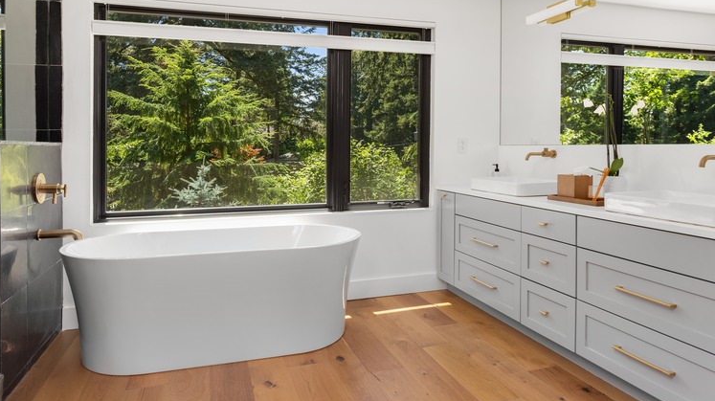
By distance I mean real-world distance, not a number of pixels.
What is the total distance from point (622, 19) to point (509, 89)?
1065 mm

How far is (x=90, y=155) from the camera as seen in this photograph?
3002 mm

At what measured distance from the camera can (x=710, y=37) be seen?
2.34m

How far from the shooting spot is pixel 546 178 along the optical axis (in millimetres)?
3403

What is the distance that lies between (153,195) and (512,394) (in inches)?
94.3

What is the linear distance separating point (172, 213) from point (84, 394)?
1.31 meters

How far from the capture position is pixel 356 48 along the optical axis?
3.46 metres

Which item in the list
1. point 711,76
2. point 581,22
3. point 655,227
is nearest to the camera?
point 655,227

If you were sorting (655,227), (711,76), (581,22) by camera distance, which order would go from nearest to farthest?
(655,227) → (711,76) → (581,22)

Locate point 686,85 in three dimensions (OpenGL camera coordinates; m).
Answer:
(1.58, 0.55, -2.43)

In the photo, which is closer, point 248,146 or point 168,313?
point 168,313

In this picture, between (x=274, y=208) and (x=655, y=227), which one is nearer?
(x=655, y=227)

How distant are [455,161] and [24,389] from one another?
114 inches

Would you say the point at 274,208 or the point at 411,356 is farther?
the point at 274,208

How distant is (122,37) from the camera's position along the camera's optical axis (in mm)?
3104

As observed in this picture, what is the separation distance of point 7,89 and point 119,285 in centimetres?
110

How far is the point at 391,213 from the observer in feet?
12.0

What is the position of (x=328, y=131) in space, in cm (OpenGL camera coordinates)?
(-20, 48, -354)

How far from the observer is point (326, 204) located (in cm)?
360

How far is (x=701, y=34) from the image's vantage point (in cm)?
238

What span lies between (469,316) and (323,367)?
1.14 meters

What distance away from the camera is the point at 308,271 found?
8.56ft

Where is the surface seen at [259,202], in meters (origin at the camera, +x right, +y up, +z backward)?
(-0.66, -0.01, -3.47)
